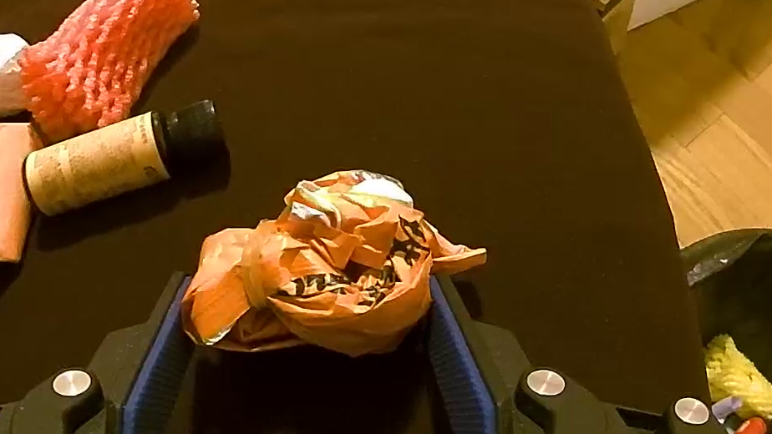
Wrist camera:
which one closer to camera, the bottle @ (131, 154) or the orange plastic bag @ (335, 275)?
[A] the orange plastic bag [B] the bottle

A

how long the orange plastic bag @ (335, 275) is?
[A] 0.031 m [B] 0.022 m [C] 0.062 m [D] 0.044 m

C

